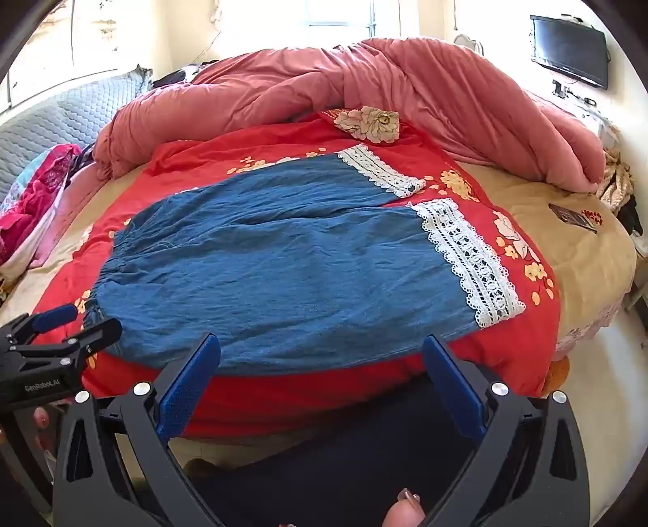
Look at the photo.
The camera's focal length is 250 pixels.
Estimate the extra distance from the camera to pixel (351, 238) compared with pixel (491, 279). Roughly is fine. Reply in plain English. Subtracting the depth of pixel (491, 279) from that of pixel (351, 238) gives 6cm.
Estimate the extra distance from the camera to pixel (169, 202) compared with pixel (235, 254). Roughly is fine. Reply in plain English. Subtracting the depth of pixel (235, 254) from that of pixel (169, 202) gives 9cm.
Estimate the extra distance from the camera to pixel (438, 99) compared with pixel (462, 87). Roughly is fine. Reply in plain English. Subtracting the depth of pixel (462, 87) from that of pixel (438, 99) gives 8cm.
Say how far pixel (491, 279) is from pixel (163, 105). Roughly is fine. Reply in plain English. Between pixel (491, 279) and pixel (163, 105), the distance is 90cm.
